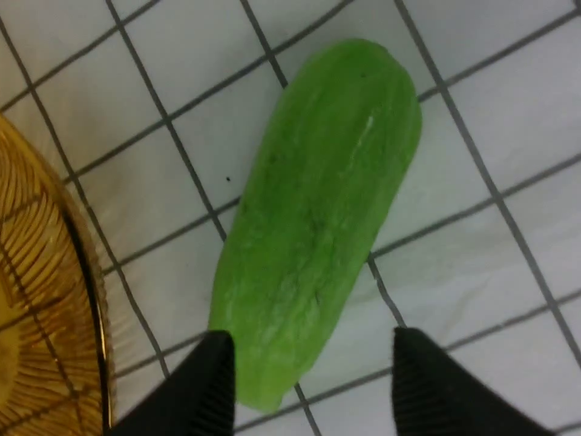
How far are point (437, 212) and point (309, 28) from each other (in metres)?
0.079

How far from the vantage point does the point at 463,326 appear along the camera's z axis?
0.624 feet

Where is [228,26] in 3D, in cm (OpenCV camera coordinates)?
(-2.3, -7.0, 20.4)

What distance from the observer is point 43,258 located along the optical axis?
0.232 metres

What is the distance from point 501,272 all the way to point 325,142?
7.9cm

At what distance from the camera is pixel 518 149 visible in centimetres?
18.0

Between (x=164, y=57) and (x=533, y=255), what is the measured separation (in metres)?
0.151

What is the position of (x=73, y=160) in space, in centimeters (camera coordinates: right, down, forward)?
(-8.9, -2.4, 22.6)

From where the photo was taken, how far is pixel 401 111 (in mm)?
156

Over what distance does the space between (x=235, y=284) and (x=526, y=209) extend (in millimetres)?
98

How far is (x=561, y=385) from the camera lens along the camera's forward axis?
0.604 ft

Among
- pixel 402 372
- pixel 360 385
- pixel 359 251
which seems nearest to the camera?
pixel 402 372

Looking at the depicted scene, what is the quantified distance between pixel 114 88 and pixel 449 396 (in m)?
0.181

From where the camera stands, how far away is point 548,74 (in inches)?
6.95

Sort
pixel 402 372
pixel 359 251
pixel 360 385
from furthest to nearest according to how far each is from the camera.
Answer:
pixel 360 385, pixel 359 251, pixel 402 372

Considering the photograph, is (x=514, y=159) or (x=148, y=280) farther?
(x=148, y=280)

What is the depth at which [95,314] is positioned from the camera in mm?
192

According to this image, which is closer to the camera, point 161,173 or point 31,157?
point 31,157

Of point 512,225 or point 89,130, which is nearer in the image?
point 512,225

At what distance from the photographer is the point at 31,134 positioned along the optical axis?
0.752 feet

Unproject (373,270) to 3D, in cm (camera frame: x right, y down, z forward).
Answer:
(3.0, 1.9, 19.6)

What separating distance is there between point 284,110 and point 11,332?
0.544 feet

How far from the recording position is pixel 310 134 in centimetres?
15.7
